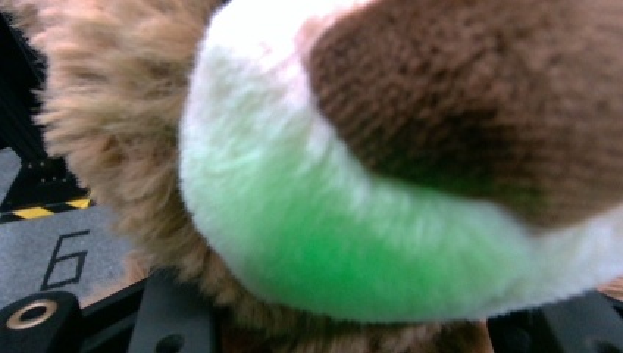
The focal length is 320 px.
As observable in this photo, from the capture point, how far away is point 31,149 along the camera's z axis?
3.767ft

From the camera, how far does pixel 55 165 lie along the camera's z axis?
1.245 meters

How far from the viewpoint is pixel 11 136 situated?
109.6 cm

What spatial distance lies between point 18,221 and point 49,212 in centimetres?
9.0

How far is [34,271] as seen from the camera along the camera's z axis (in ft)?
3.070

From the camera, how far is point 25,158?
3.799 feet

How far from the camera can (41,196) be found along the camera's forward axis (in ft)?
3.779

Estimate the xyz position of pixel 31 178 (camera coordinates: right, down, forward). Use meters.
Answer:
(-1.075, 0.006, 1.214)

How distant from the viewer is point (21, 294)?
2.889 ft

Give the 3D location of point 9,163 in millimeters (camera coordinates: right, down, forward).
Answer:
(-1209, -52, 1268)

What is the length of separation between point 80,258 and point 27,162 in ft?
2.012

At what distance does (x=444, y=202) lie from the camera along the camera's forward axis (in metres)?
0.051

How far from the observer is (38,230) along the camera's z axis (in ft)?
3.446

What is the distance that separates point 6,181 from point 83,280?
63.0cm

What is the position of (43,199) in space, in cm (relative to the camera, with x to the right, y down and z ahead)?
(-96.8, 8.0, 114.1)
